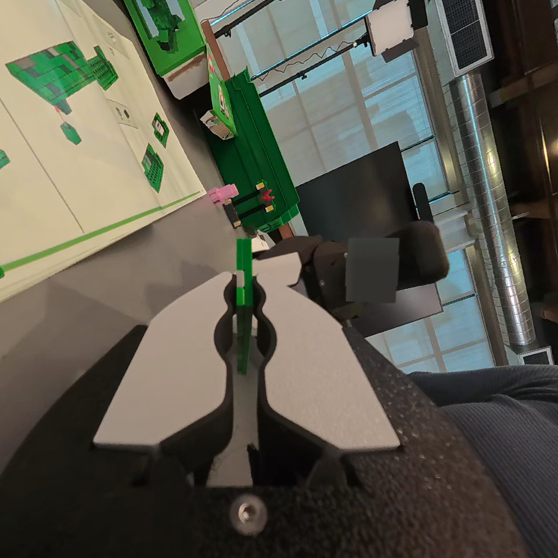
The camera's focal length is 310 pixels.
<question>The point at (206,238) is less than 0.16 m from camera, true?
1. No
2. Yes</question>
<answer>1. No</answer>
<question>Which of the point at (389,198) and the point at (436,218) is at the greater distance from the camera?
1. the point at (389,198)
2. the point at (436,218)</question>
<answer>2. the point at (436,218)</answer>
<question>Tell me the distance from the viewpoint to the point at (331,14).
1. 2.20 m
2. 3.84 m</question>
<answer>2. 3.84 m</answer>
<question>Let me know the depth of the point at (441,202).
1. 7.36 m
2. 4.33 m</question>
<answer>2. 4.33 m</answer>
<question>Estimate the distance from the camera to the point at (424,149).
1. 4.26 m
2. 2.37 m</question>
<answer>1. 4.26 m</answer>
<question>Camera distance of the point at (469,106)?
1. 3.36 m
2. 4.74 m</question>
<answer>1. 3.36 m</answer>
